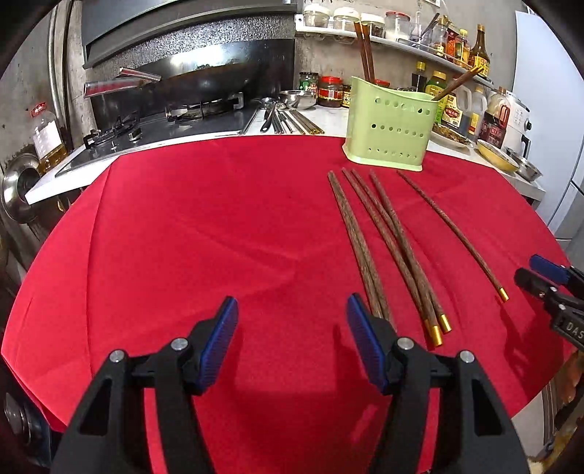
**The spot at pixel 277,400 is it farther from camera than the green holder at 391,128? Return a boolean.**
False

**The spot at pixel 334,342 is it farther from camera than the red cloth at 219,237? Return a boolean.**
False

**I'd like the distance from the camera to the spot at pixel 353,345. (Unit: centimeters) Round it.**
Around 14cm

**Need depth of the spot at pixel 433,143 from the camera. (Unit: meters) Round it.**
Around 0.48m

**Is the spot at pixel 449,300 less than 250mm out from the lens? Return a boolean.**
True

